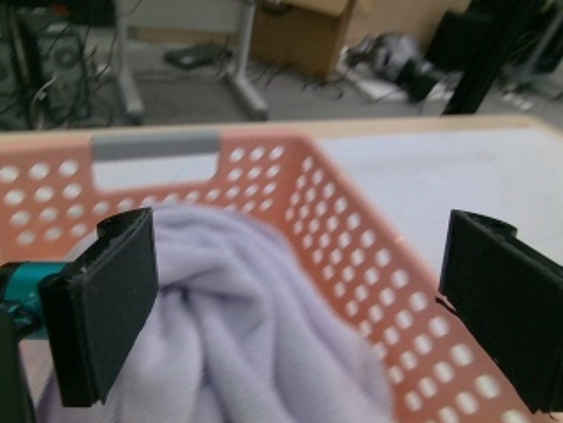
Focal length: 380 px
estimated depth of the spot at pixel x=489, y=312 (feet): 0.3
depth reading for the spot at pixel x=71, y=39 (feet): 4.3
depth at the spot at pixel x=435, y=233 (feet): 1.2
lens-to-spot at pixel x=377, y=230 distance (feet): 0.7
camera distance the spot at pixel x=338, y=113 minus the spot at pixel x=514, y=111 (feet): -1.7
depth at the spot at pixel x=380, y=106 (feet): 7.4
